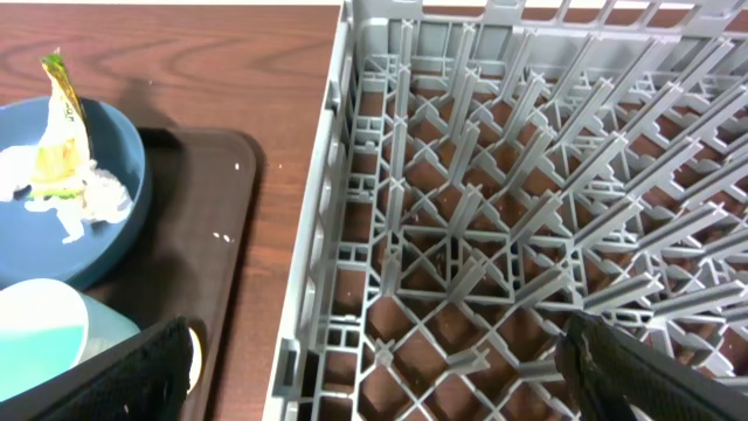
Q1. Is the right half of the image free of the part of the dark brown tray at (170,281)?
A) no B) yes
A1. B

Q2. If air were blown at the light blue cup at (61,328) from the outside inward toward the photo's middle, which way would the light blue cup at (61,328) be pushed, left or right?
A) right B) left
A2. A

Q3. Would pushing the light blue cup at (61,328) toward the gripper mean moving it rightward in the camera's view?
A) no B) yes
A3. B

